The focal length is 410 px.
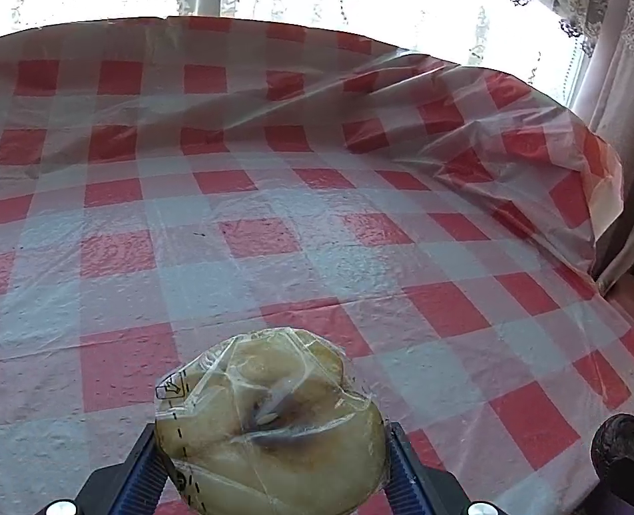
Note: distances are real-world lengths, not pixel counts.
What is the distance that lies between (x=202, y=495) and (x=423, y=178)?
1.698 feet

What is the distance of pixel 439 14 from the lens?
71.3 cm

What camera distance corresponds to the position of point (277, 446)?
96 millimetres

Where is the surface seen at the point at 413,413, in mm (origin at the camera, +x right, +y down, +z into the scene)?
(56, 86, 216)

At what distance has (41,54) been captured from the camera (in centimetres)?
39.8

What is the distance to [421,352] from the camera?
259 mm

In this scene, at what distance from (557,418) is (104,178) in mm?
462

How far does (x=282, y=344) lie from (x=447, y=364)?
0.172 metres

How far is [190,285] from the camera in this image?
0.270 meters

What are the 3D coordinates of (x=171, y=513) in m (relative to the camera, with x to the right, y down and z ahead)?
(-0.062, 0.108, 0.143)

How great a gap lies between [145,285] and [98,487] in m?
0.206

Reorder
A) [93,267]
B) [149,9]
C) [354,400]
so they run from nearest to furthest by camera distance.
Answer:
[354,400], [93,267], [149,9]

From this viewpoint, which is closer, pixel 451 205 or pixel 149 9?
pixel 451 205

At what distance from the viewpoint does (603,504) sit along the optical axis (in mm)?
202

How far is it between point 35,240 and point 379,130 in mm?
458

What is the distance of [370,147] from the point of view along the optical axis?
0.571m

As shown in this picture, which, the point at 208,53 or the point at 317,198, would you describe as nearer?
the point at 317,198

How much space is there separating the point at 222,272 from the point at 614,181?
1.615 ft

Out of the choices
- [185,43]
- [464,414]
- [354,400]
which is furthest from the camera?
[185,43]

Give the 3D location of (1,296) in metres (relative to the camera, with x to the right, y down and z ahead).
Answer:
(-0.218, 0.018, 0.224)

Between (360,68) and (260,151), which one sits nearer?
(260,151)

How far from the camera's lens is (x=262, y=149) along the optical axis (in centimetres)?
51.4

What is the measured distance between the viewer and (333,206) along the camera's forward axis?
0.409m
